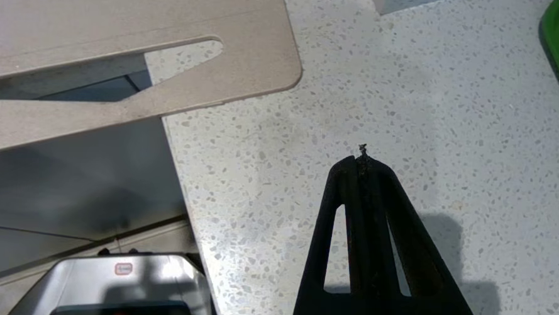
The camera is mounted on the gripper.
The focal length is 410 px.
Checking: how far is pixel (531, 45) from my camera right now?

30.6 cm

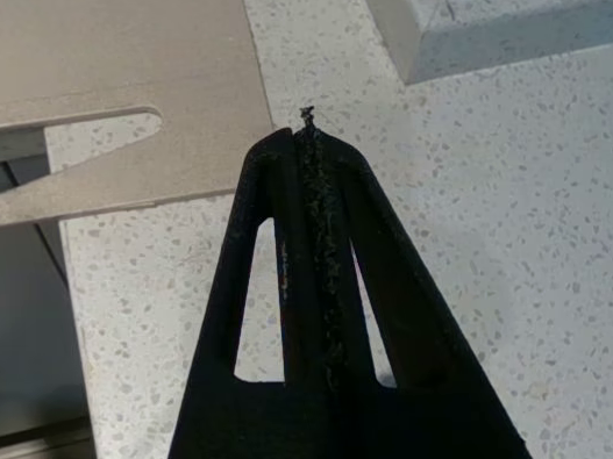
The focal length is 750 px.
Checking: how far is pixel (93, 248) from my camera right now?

32.0 cm

